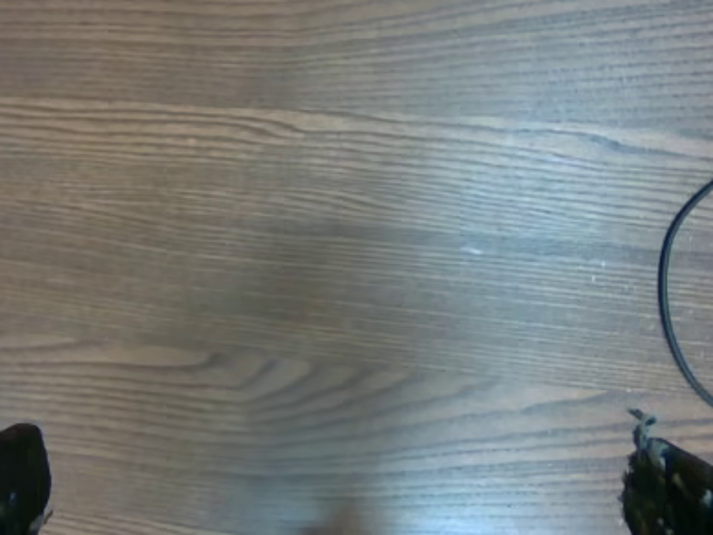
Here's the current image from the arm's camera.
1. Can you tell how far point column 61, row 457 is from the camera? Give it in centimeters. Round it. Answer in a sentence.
Point column 61, row 457 is at a depth of 41 cm.
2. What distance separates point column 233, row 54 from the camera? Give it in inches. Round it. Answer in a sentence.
Seen from the camera, point column 233, row 54 lies at a depth of 15 in.
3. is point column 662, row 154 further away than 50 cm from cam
Nope
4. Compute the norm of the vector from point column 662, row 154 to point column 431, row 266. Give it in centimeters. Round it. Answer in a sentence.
Between point column 662, row 154 and point column 431, row 266, the distance is 16 cm.
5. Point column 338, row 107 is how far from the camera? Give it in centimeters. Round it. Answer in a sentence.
In this image, the depth of point column 338, row 107 is roughly 38 cm.
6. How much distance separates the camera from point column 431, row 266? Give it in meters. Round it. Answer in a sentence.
Point column 431, row 266 is at a depth of 0.38 m.
